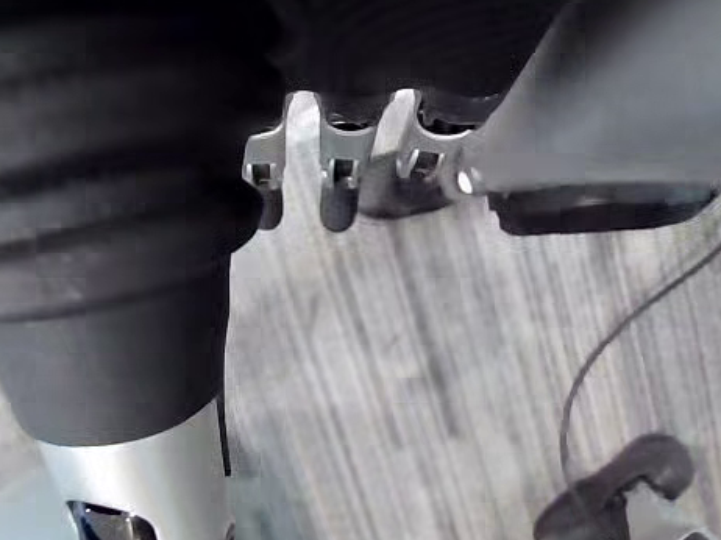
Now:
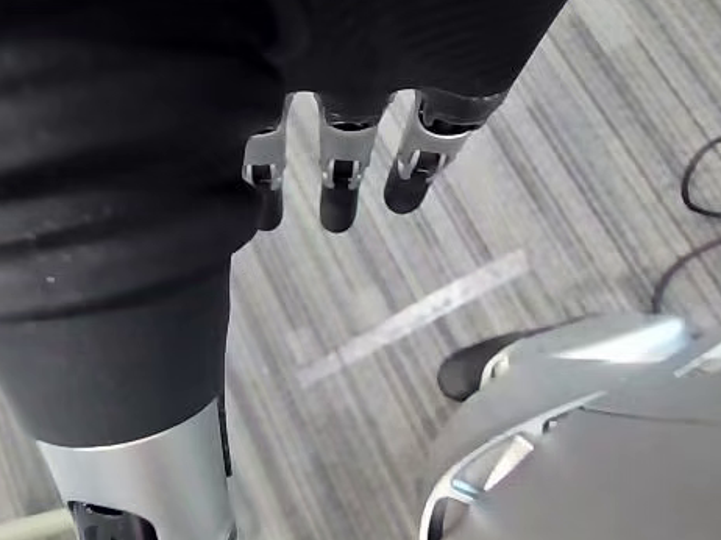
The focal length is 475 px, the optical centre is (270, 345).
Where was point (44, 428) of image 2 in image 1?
on the gripper
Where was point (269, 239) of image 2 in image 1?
out of view
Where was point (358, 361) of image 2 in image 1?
hidden
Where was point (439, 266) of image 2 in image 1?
hidden
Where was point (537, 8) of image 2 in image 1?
on the gripper
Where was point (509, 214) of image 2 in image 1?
out of view
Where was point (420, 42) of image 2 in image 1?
on the gripper
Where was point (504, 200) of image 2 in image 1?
out of view
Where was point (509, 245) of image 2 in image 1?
hidden
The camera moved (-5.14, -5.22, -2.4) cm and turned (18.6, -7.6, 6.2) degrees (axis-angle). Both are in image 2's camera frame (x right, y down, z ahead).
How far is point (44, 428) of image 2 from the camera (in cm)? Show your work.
Match in image 1: it moves with the camera, so can't triangulate
Estimated depth: about 6.1 cm
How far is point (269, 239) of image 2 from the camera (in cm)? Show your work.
Match in image 1: out of view, so can't triangulate
Estimated depth: about 70.3 cm
